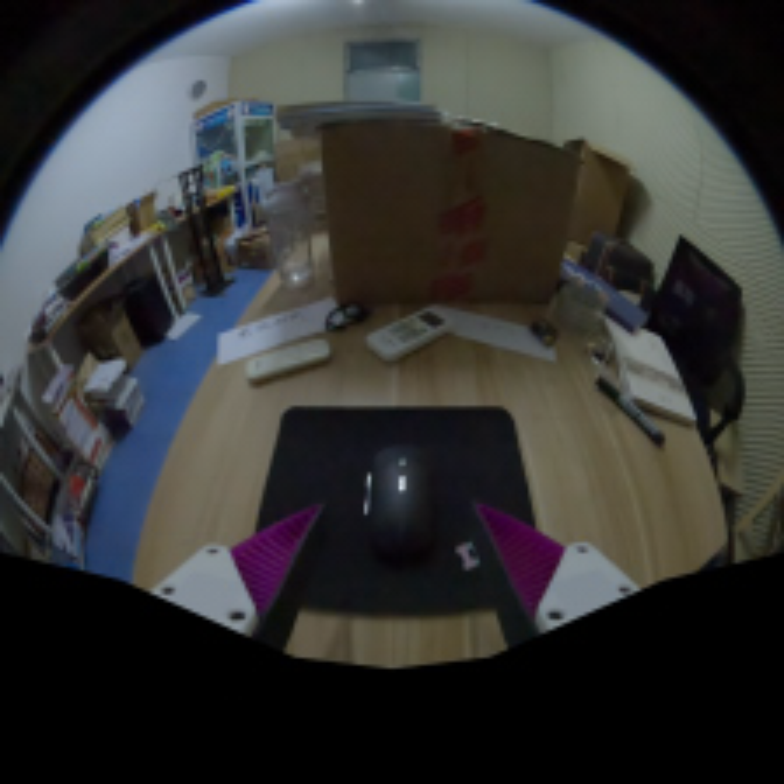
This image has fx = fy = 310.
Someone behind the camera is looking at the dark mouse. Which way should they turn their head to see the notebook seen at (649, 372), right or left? right
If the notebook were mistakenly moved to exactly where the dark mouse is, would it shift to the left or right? left
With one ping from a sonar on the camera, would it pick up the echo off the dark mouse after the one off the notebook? no
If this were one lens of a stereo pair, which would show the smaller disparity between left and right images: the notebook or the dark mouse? the notebook
